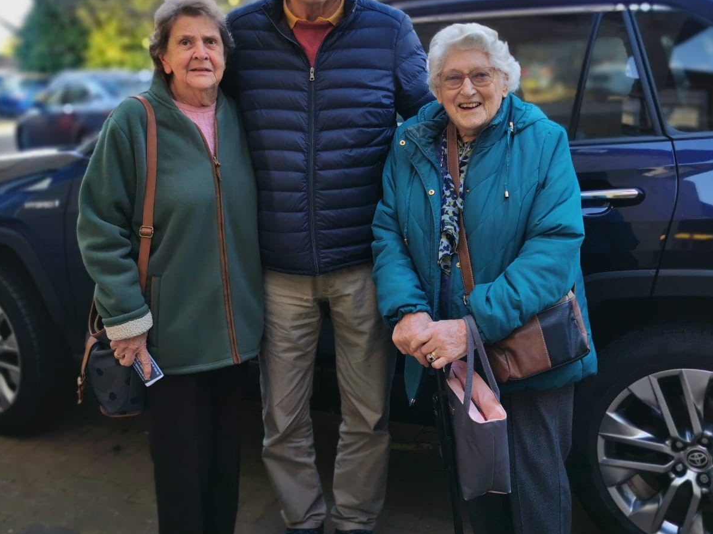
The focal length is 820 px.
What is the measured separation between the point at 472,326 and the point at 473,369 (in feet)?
0.40

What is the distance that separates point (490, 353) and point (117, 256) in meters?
1.02

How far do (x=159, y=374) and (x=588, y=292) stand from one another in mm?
1298

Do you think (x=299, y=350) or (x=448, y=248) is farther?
(x=299, y=350)

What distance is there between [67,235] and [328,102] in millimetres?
1483

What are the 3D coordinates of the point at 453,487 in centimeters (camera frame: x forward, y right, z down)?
(223, 26, 60)

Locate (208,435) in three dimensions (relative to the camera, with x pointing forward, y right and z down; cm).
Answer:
(251, -45, 51)

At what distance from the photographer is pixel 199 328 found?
2.34 meters

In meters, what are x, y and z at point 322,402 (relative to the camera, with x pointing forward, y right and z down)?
(2.90, -0.12, 0.47)

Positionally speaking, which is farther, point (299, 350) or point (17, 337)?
point (17, 337)

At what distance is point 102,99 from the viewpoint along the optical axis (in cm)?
1374

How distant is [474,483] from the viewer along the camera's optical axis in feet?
6.70

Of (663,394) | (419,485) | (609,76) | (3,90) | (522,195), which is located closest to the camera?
(522,195)

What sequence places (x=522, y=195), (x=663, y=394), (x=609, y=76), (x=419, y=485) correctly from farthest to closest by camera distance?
(x=609, y=76) → (x=419, y=485) → (x=663, y=394) → (x=522, y=195)

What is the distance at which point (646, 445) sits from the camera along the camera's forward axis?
8.23 feet

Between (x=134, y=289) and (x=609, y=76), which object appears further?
(x=609, y=76)

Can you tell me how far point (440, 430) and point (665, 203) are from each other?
0.95 meters

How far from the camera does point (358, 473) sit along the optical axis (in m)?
2.67

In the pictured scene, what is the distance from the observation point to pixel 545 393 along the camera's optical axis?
2.19m

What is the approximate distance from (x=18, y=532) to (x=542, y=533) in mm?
1906

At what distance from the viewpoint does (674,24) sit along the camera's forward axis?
2767 millimetres

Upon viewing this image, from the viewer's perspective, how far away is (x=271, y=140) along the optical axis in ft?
7.78

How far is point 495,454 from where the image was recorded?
2.02 metres
